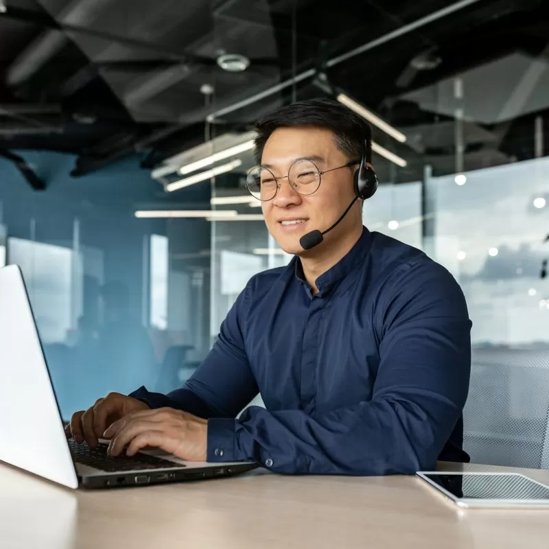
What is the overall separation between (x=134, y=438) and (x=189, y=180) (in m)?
4.22

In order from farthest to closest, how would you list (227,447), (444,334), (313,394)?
(313,394) → (444,334) → (227,447)

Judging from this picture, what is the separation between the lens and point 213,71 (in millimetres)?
5152

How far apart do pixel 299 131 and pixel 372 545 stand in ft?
3.91

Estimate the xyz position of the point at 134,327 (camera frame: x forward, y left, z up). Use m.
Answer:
(5.18, 1.06, -0.40)

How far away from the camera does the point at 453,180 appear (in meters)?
4.73

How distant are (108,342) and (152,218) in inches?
39.2

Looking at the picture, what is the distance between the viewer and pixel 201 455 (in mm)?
1108

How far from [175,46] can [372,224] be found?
6.63 feet

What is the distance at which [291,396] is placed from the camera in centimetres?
161

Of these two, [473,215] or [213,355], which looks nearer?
[213,355]

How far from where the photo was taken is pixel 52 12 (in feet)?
16.5

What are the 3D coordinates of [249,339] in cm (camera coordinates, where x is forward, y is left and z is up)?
(173, 6, -16)

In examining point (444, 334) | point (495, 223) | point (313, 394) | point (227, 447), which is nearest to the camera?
point (227, 447)

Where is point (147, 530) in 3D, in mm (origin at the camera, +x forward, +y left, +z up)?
(751, 140, -281)

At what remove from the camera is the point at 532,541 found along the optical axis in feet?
2.42

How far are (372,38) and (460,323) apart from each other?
414 cm

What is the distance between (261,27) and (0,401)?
4.44m

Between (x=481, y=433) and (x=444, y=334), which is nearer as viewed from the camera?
(x=444, y=334)

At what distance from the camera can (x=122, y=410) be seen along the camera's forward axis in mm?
1417

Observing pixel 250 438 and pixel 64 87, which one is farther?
pixel 64 87

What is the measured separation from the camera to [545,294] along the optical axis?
433 centimetres

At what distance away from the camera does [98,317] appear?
515cm
